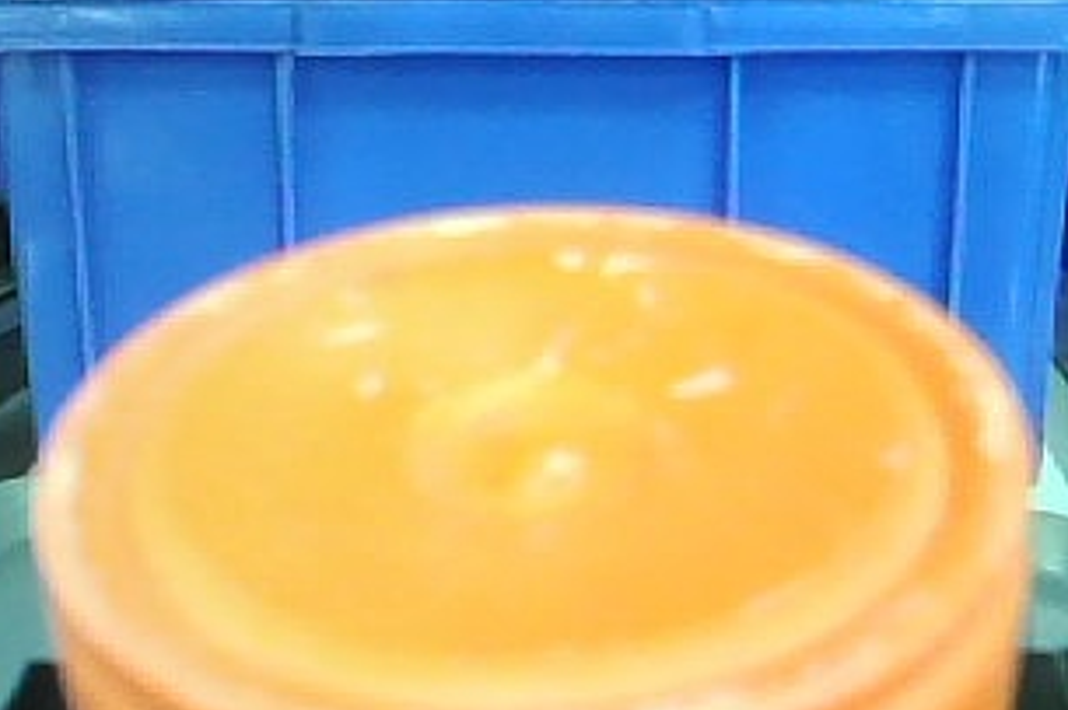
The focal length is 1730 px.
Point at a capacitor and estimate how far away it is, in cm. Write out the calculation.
Pixel: (537, 571)
Edges: (68, 701), (1017, 701)
Size in the image = 1017 - 68 = 949 px
Physical size ≈ 4.2 cm
Distance from the camera = focal length * physical size / size in the image = 1730 * 4.2 / 949 = 7.7 cm
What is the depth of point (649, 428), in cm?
8.2
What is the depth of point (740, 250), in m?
0.09
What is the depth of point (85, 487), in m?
0.08
